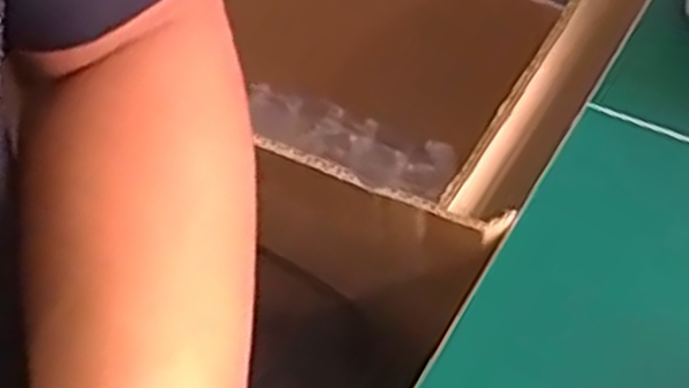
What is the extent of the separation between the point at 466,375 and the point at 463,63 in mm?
480

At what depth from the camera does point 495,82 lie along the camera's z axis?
0.809 metres

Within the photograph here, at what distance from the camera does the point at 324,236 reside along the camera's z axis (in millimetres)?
471

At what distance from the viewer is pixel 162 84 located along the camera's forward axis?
303 millimetres

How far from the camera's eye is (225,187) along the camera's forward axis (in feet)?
1.001

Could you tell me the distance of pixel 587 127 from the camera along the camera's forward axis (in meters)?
0.446

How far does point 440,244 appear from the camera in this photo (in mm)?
420

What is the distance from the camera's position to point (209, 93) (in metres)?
0.314

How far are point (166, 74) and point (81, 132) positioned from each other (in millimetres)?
33

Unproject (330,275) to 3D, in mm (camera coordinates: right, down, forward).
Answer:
(-7, 41, 494)

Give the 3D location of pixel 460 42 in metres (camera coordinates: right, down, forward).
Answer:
(0.098, -0.127, 0.804)

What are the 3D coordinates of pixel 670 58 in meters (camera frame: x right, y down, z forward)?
(0.172, -0.071, 0.501)

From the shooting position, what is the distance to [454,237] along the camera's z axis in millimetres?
413

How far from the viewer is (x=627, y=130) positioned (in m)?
0.440
